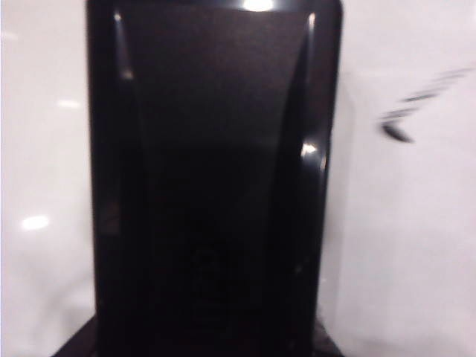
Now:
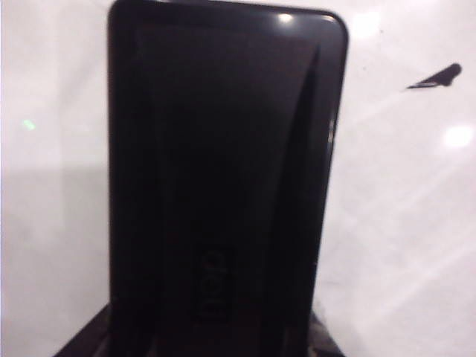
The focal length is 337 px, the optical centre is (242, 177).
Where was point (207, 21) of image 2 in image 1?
moved
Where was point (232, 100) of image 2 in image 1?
moved
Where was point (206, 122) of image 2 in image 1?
moved
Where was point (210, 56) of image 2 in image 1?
moved
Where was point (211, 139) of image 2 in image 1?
moved
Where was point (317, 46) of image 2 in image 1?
moved
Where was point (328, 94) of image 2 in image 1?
on the gripper
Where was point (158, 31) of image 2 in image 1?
on the gripper
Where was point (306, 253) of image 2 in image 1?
on the gripper
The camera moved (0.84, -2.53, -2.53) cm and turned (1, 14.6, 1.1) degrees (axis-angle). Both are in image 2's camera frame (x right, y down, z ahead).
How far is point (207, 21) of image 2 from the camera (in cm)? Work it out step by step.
Match in image 1: it moved, so can't triangulate
Depth ~ 6.8 cm
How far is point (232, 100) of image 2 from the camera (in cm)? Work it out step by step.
Match in image 1: it moved, so can't triangulate
Depth ~ 7.2 cm
